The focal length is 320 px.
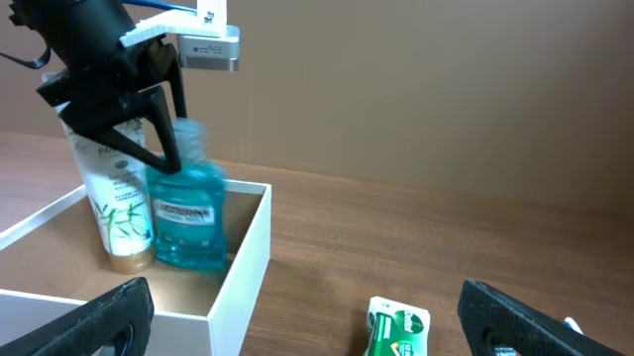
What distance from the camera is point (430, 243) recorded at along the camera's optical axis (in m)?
0.453

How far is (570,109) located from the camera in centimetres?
52.2

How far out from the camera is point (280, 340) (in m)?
0.294

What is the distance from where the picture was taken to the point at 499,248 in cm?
45.4

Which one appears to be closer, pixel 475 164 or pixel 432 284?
pixel 432 284

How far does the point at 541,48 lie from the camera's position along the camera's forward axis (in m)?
0.493

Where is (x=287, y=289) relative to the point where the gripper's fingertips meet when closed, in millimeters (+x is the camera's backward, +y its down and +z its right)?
(-258, 89, -29)

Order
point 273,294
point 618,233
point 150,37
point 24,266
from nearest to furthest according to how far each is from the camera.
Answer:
point 150,37
point 24,266
point 273,294
point 618,233

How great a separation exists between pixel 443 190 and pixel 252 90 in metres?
0.409

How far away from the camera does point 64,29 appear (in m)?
0.204

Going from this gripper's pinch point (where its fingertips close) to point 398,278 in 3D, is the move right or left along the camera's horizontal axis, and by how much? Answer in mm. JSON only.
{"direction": "right", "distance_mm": 102}

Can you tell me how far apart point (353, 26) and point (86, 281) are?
504mm

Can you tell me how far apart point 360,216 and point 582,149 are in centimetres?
40.6

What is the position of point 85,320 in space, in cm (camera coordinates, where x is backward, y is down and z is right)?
(-6.7, 3.0, -4.8)

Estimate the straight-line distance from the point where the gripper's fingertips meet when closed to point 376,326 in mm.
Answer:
214

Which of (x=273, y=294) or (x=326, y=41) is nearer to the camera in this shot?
(x=273, y=294)

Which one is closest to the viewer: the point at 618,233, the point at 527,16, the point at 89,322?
the point at 89,322

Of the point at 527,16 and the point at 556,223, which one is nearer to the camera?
the point at 527,16

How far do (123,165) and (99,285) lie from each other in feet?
0.443

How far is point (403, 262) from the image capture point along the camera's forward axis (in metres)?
0.412

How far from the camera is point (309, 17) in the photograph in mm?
526

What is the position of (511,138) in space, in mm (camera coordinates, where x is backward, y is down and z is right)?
(-557, -66, 345)

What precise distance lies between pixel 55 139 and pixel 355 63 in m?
0.662

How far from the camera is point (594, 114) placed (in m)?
0.519

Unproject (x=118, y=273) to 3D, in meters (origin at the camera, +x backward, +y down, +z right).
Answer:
(-0.349, 0.106, -0.214)

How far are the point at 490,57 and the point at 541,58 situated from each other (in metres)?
0.075

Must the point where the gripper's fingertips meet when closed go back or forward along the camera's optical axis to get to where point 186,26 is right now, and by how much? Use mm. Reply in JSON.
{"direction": "forward", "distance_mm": 122}
